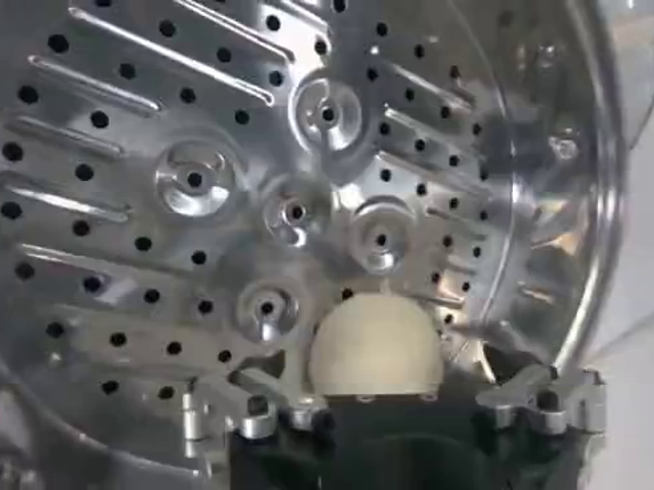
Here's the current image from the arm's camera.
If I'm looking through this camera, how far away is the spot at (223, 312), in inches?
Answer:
8.7 inches
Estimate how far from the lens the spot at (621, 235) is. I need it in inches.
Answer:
7.9 inches
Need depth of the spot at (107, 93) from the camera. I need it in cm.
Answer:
19.0 centimetres
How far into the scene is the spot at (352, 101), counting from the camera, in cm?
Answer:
22.6 centimetres
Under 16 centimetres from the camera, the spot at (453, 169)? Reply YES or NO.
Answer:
NO
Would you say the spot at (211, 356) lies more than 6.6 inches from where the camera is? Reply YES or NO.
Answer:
YES
